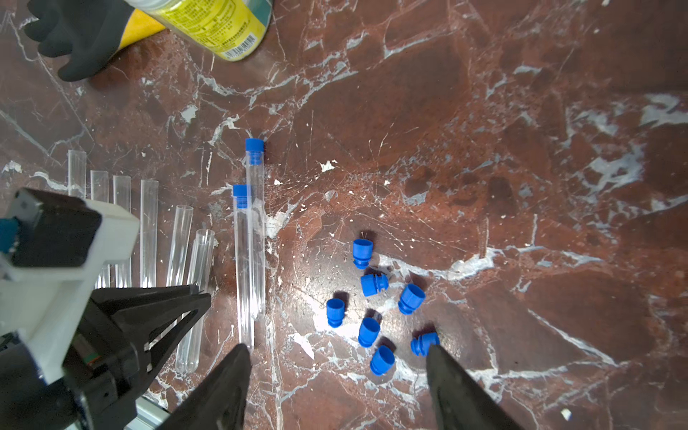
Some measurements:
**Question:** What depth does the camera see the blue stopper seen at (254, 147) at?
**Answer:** 21.2 cm

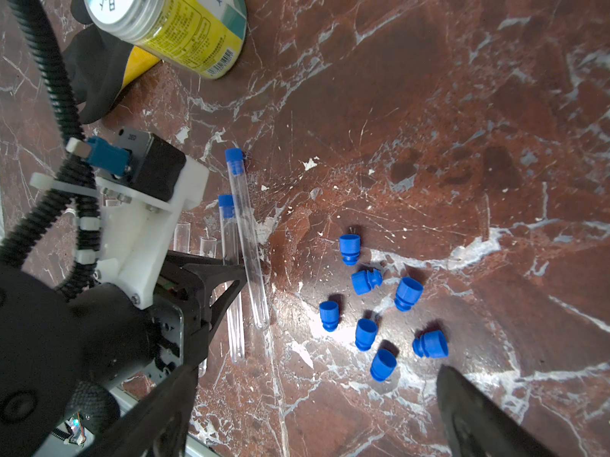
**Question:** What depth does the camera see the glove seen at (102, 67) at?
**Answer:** 30.6 cm

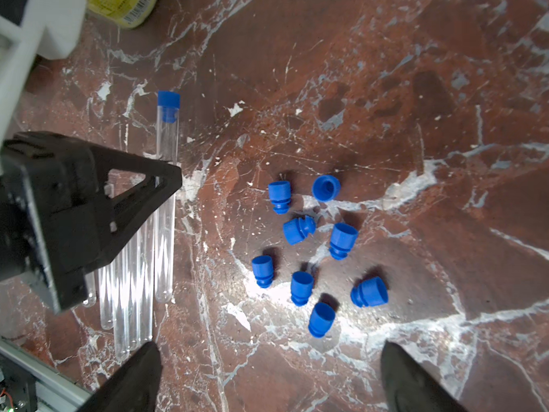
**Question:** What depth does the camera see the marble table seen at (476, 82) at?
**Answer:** 14.7 cm

